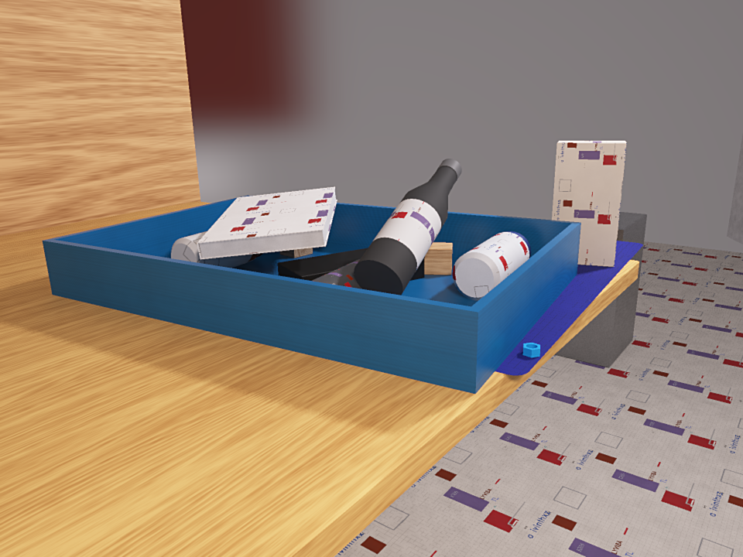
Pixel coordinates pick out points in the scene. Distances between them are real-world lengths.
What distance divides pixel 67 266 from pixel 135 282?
0.129 m

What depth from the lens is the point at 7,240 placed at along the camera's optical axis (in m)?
1.134

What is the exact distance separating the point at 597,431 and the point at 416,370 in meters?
1.875

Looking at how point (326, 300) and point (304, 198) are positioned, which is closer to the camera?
point (326, 300)

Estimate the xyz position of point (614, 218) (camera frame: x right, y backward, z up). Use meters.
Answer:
(0.348, -0.856, 0.086)

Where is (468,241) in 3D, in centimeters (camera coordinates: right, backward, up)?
(14.7, -90.3, 5.6)

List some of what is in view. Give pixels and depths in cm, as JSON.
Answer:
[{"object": "nut", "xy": [531, 350], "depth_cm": 58.0}, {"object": "box", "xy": [590, 195], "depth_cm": 85.8}]

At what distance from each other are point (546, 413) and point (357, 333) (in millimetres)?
1931

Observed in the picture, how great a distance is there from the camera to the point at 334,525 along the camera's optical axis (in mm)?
369

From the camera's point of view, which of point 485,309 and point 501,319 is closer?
point 485,309

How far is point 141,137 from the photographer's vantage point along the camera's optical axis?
1.376 metres

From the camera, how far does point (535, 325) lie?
26.11 inches

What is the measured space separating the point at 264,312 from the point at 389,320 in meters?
0.148

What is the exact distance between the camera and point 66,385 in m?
0.546

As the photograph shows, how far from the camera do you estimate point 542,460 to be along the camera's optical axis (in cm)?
200.9

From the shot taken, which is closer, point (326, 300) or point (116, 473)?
point (116, 473)

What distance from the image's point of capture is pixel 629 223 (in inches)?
101.98

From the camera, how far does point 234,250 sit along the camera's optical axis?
2.515 ft
